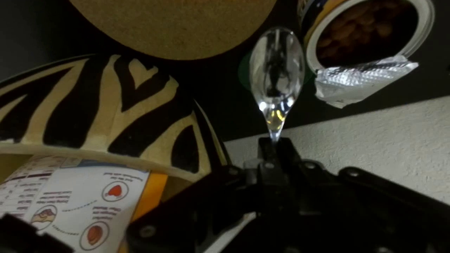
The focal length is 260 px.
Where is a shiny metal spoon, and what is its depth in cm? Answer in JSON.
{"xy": [277, 59], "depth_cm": 15.5}
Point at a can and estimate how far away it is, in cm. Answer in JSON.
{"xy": [319, 12], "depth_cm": 18.4}
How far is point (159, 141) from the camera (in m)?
0.17
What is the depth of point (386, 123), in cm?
35.7
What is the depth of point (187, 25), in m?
0.24
